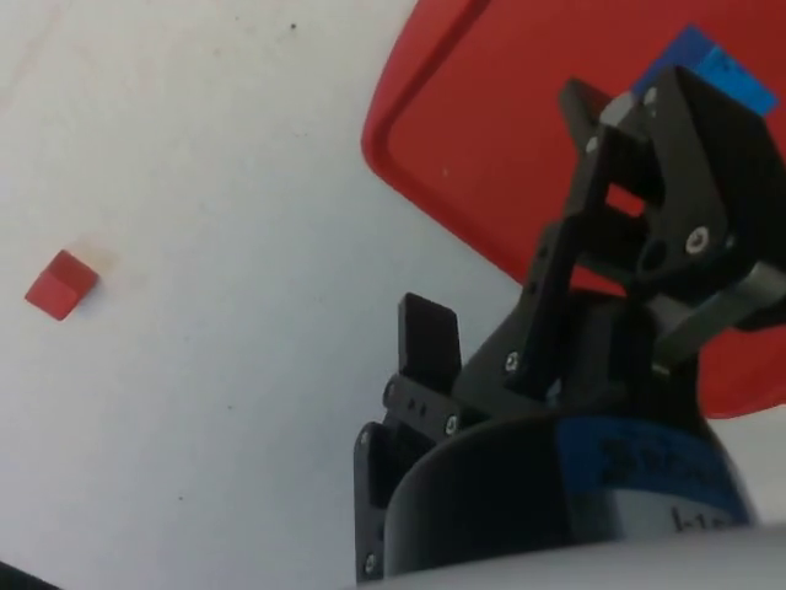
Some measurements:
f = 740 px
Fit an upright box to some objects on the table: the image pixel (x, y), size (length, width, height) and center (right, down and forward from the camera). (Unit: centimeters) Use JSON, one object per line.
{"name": "red cube", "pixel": [65, 280], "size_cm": [3.1, 3.0, 2.9], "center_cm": [-22.0, -0.8, 50.7]}

